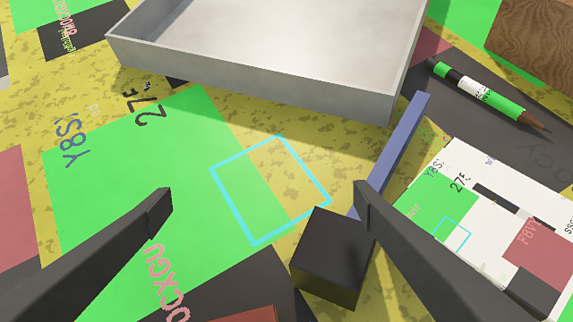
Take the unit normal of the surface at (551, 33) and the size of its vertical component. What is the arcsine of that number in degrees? ~0°
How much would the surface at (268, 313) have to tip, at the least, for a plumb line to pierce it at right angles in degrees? ~0°
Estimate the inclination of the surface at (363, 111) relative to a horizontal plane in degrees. ~90°
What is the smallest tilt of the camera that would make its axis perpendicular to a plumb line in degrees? ~54°
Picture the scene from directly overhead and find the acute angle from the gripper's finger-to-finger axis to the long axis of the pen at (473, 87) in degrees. ~53°
